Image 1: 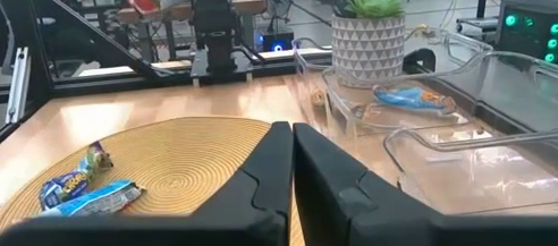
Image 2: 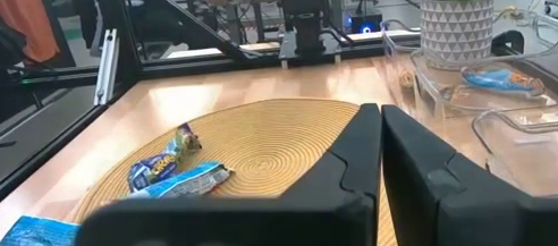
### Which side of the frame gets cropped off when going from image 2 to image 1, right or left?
left

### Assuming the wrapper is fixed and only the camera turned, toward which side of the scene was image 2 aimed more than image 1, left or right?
left

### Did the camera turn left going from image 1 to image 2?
yes

